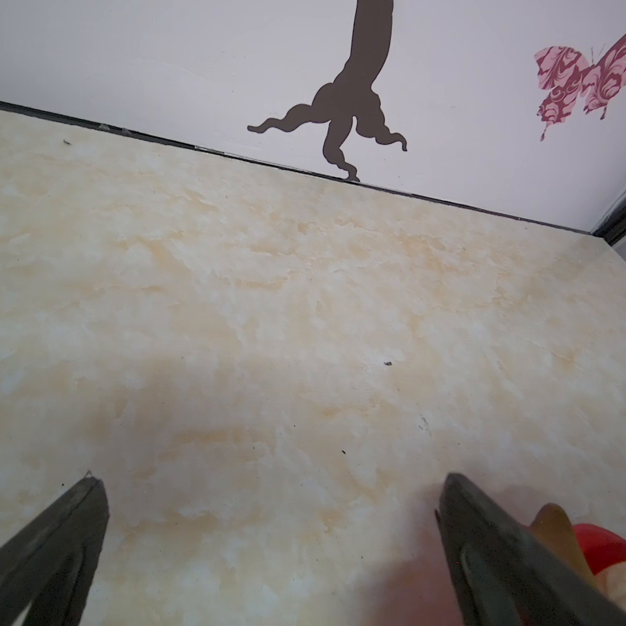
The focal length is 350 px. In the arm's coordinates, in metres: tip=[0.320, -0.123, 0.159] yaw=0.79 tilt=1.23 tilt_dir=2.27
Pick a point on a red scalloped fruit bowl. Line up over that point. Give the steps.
Red scalloped fruit bowl: at (600, 539)
Going straight down, the gripper lands at: (200, 577)
Error right in the picture ≈ 0.253 m
Error up in the picture ≈ 0.021 m
Picture right, in the arm's axes = (cos(yaw), sin(yaw)) = (cos(0.79), sin(0.79)) = (0.704, 0.710)
Picture up, in the arm's axes = (-sin(yaw), cos(yaw)) = (-0.710, 0.704)
Move = error right · picture right + error up · picture up = 0.253 · (0.704, 0.710) + 0.021 · (-0.710, 0.704) = (0.163, 0.194) m
Goal = tip + move = (0.320, -0.123) + (0.163, 0.194) = (0.483, 0.071) m
Distance to move = √(0.163² + 0.194²) = 0.253 m
Already lined up (within 0.02 m)? 0.253 ≥ 0.02, so no
